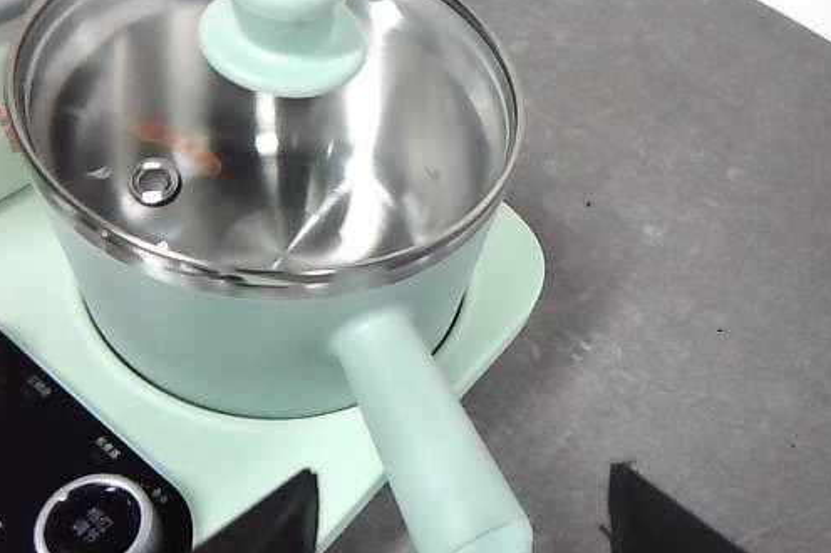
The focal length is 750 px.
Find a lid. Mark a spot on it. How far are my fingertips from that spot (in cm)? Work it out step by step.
Where the fingertips would meet: pixel (468, 492), depth ≈ 12.3 cm
Lid: pixel (134, 128), depth ≈ 24.2 cm
Forward = object depth - fingertip depth = 24.2 - 12.3 = 11.9 cm
Right of the fingertips ≈ -10.5 cm
Down from the fingertips ≈ -8.8 cm
Straight-line distance = √(forward² + right² + down²) = √(11.9² + (-10.5)² + (-8.8)²) = 18.1 cm
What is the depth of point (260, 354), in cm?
23.4
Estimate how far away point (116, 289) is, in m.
0.225
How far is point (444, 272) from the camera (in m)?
0.238
